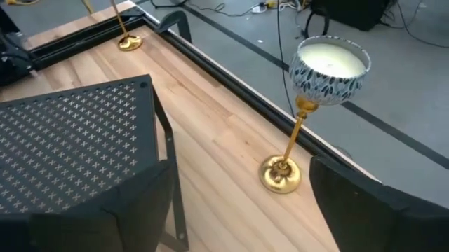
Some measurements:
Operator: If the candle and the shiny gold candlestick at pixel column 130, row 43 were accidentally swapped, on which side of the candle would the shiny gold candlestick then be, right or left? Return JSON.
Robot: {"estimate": "right"}
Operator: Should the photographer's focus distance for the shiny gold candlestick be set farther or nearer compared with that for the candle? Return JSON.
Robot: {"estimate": "farther"}
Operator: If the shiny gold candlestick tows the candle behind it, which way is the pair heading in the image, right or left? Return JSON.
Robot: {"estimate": "left"}
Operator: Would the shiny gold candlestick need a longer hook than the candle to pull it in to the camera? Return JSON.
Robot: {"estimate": "yes"}
